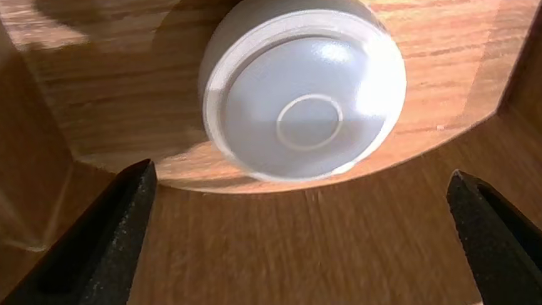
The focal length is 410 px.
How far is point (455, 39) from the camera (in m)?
0.205
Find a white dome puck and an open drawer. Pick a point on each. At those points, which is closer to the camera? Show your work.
White dome puck: pixel (303, 85), depth ≈ 14.6 cm
Open drawer: pixel (258, 262), depth ≈ 22.7 cm
Comparison: 14.6 < 22.7
Closer: white dome puck
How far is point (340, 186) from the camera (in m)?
0.264
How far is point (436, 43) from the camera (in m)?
0.206
